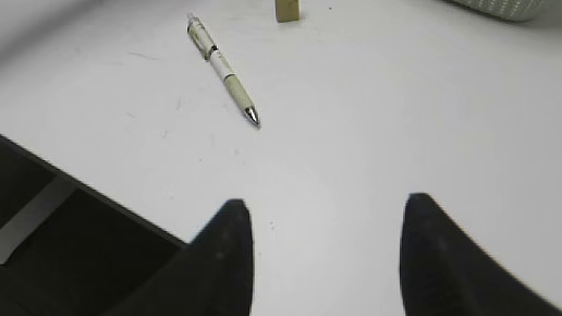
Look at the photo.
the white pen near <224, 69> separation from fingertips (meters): 0.35
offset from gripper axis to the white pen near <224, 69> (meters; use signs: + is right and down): -0.08, 0.07
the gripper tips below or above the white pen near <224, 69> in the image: below
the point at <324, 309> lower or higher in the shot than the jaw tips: lower
